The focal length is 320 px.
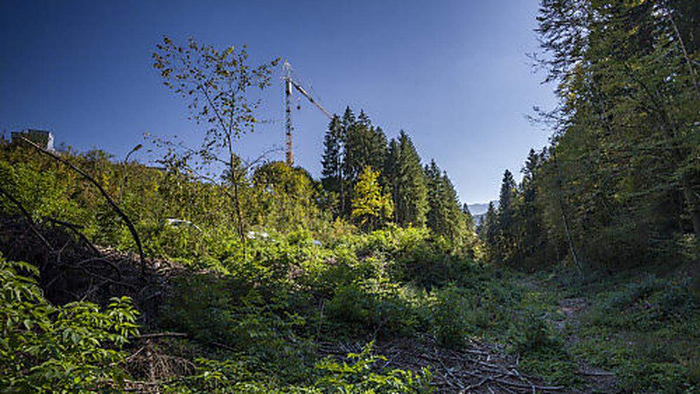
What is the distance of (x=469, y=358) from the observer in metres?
5.04

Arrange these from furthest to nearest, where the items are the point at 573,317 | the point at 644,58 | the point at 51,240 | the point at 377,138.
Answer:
the point at 377,138, the point at 573,317, the point at 644,58, the point at 51,240

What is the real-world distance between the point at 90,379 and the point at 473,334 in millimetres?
6275

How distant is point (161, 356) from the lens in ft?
9.50

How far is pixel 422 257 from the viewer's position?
37.9 feet

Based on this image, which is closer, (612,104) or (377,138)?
(612,104)

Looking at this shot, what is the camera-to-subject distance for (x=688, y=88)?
675 centimetres

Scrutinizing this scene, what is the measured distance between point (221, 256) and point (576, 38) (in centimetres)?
1257

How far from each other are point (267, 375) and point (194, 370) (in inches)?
28.2

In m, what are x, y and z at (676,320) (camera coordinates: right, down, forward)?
(7.15, 2.69, 6.93)

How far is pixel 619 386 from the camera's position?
4.01 m

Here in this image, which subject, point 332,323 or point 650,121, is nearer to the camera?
point 332,323

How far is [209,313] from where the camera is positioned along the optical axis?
392 cm

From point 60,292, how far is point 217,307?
65.3 inches

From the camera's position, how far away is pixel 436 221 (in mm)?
40656

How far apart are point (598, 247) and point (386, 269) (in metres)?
14.8

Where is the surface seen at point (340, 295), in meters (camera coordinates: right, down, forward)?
(-0.16, 1.70, 5.46)

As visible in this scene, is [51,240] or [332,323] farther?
[332,323]

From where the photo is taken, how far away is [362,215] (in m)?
28.8

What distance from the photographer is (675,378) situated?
3955 millimetres

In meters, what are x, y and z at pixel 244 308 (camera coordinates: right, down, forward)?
(-1.38, 1.45, 4.12)

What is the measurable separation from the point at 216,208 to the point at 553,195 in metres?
17.2

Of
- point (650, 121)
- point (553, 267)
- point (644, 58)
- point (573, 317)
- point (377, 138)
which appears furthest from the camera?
point (377, 138)
